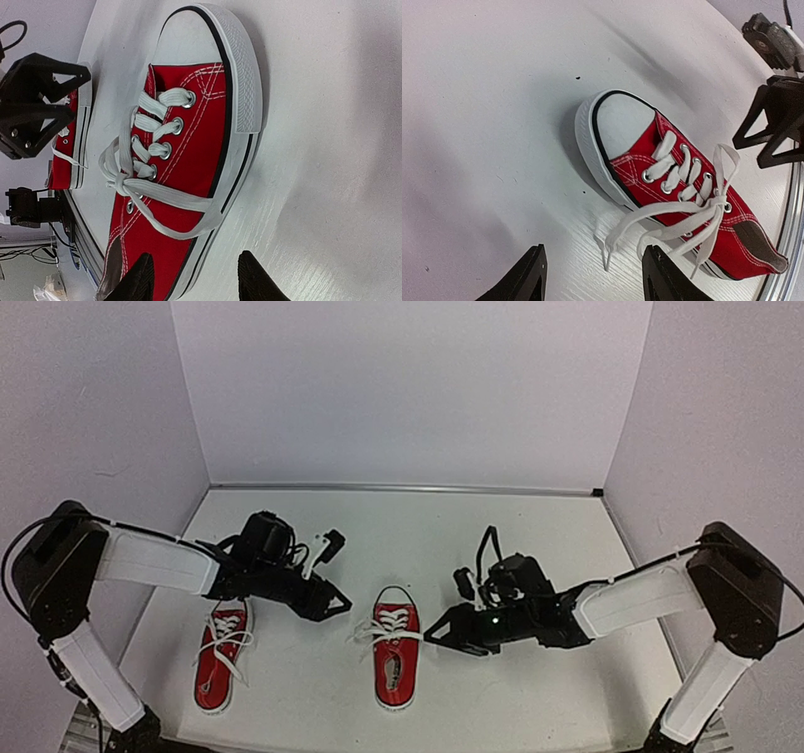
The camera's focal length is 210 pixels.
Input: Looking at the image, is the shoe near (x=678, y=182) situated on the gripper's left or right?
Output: The side of the gripper that the shoe near (x=678, y=182) is on is the right.
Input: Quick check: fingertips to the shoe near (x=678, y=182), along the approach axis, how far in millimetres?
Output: Only counting the approach direction, the shoe near (x=678, y=182) is forward of the fingertip plane by 65mm.
